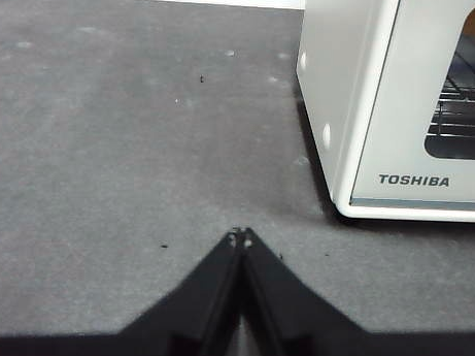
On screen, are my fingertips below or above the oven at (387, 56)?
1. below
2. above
1
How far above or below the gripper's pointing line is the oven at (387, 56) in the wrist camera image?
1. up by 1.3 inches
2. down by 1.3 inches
1
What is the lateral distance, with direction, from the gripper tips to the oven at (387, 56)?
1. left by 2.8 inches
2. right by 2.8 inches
2
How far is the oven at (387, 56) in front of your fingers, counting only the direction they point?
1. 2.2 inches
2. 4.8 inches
2
